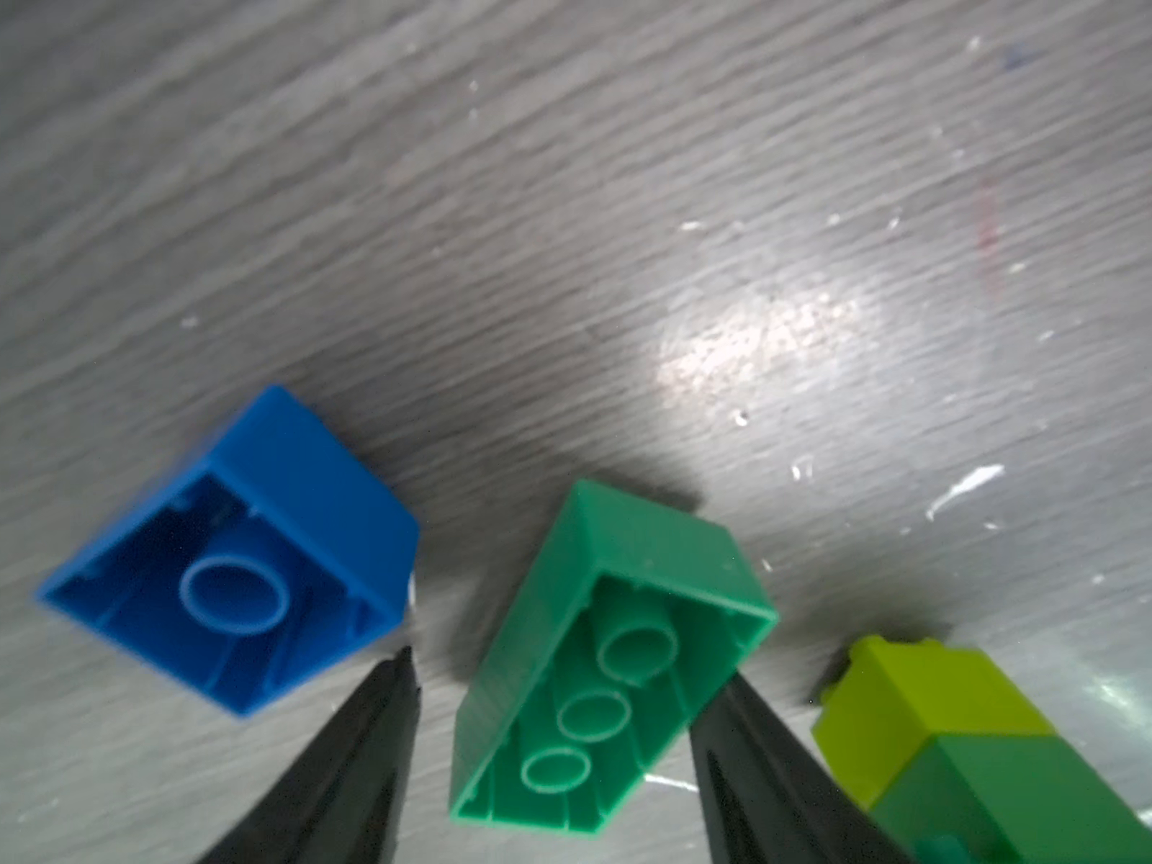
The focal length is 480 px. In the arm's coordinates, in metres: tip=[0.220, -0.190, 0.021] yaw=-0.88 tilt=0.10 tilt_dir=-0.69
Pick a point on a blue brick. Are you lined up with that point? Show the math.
Blue brick: at (244, 554)
Going straight down, the gripper lands at: (543, 689)
Offset right in the picture ≈ -0.038 m
Offset up in the picture ≈ 0.046 m
Picture right, in the arm's axes = (cos(yaw), sin(yaw)) = (cos(-0.88), sin(-0.88)) = (0.637, -0.771)
Picture up, in the arm's axes = (-sin(yaw), cos(yaw)) = (0.771, 0.637)
Move = offset right × picture right + offset up × picture up = -0.038 × (0.637, -0.771) + 0.046 × (0.771, 0.637) = (0.011, 0.059) m
New position = tip + move = (0.220, -0.190) + (0.011, 0.059) = (0.231, -0.131) m
Distance to move = √(0.011² + 0.059²) = 0.060 m
Lined up (within 0.02 m)? 0.060 ≥ 0.02, so no
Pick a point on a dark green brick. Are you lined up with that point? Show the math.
Dark green brick: at (603, 674)
Going straight down, the gripper lands at: (543, 689)
Offset right in the picture ≈ 0.009 m
Offset up in the picture ≈ 0.019 m
Picture right, in the arm's axes = (cos(yaw), sin(yaw)) = (cos(-0.88), sin(-0.88)) = (0.637, -0.771)
Picture up, in the arm's axes = (-sin(yaw), cos(yaw)) = (0.771, 0.637)
Move = offset right × picture right + offset up × picture up = 0.009 × (0.637, -0.771) + 0.019 × (0.771, 0.637) = (0.020, 0.005) m
New position = tip + move = (0.220, -0.190) + (0.020, 0.005) = (0.240, -0.185) m
Distance to move = √(0.020² + 0.005²) = 0.021 m
Lined up (within 0.02 m)? 0.021 ≥ 0.02, so no
